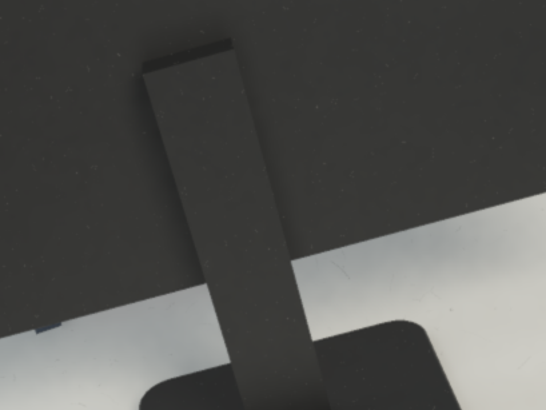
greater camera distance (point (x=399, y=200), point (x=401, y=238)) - point (x=401, y=238)
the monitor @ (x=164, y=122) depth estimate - 70.4 centimeters
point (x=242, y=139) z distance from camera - 71.3 centimeters
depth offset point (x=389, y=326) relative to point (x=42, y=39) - 19.4 centimeters
